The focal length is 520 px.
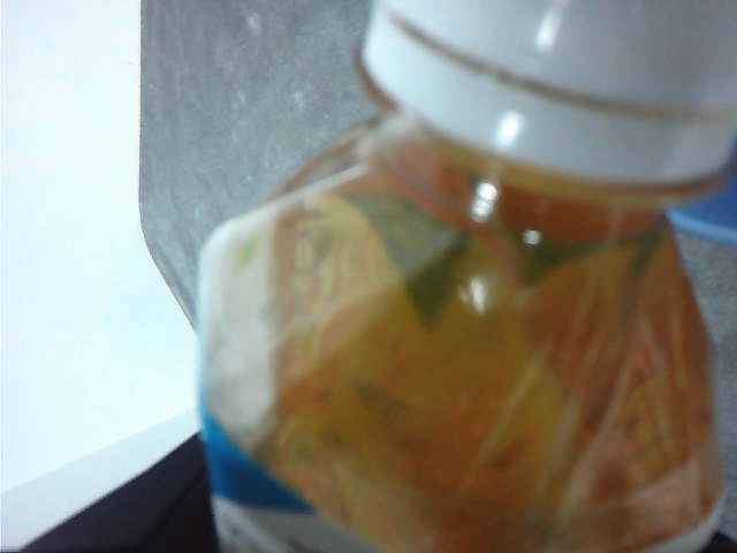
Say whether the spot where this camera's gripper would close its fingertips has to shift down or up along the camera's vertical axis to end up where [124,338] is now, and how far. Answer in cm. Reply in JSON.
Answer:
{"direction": "down", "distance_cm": 7.1}

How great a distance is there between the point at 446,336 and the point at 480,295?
24 millimetres

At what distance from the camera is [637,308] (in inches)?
6.98

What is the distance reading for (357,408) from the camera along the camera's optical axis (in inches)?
4.14

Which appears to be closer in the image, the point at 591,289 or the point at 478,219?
the point at 591,289

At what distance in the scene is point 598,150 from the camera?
19.0cm

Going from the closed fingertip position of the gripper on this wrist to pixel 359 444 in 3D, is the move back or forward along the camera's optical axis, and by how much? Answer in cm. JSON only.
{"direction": "back", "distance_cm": 3.3}

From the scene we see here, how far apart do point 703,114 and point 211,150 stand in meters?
0.441

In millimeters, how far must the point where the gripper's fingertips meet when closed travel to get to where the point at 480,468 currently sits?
34

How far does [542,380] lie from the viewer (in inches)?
6.43

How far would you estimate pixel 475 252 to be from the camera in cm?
18.8

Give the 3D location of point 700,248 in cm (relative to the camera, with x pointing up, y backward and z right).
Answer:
(1.1, -20.2, 12.4)

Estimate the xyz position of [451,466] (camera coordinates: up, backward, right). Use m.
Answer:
(-0.033, -0.092, 0.013)

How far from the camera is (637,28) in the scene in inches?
6.62

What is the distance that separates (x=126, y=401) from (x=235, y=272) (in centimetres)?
90.4

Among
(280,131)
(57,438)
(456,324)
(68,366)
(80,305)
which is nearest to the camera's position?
(456,324)

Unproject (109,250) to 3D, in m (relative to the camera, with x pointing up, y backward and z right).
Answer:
(0.039, -0.756, -0.385)

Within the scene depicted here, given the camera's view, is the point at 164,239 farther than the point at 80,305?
No

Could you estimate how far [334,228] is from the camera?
0.664 ft

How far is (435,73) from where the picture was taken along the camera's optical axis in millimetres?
214

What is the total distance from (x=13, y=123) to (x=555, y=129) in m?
0.570

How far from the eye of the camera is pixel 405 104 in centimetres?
22.8

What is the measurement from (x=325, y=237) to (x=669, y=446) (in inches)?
5.34

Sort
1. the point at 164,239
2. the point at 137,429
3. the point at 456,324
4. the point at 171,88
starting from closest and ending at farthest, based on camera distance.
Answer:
1. the point at 456,324
2. the point at 171,88
3. the point at 164,239
4. the point at 137,429

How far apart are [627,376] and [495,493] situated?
9.0 centimetres

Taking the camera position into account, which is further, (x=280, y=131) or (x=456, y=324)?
(x=280, y=131)

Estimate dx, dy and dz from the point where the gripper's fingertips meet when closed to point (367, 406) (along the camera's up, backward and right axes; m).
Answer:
(0.003, 0.017, -0.003)
